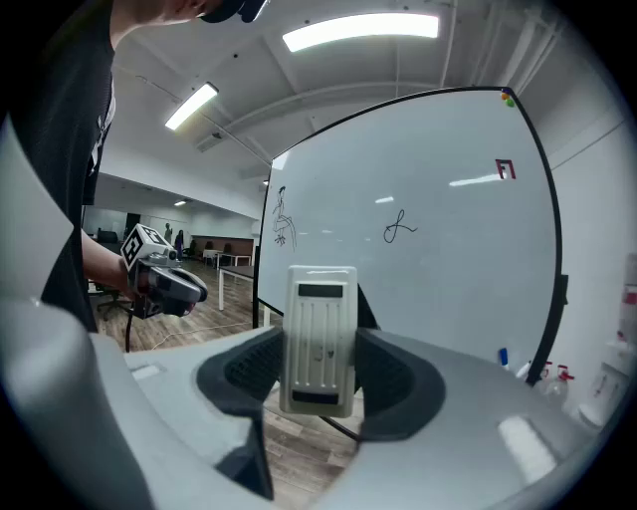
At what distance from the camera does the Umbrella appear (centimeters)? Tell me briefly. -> I can't spot any Umbrella.
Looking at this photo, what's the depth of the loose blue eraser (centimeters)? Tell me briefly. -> I don't see the loose blue eraser anywhere in the frame.
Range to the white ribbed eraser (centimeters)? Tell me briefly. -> Its depth is about 7.6cm.
